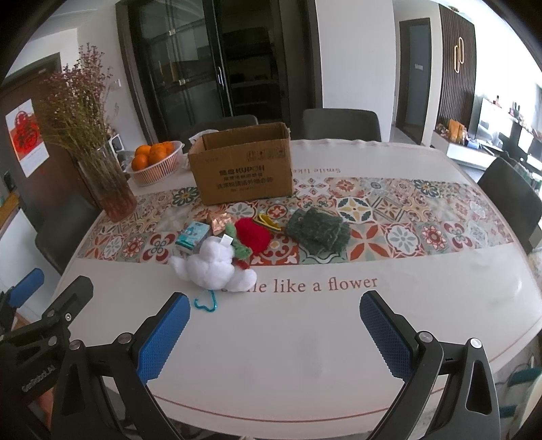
Q1. Would a sleeve tailored to the cardboard box at x=237, y=164 be too loose on the red fuzzy toy at x=253, y=236?
A) yes
B) no
A1. A) yes

Q2. Set down on a tray, which would leave more free space on it, the cardboard box at x=237, y=164 or the red fuzzy toy at x=253, y=236?
A) the red fuzzy toy
B) the cardboard box
A2. A) the red fuzzy toy

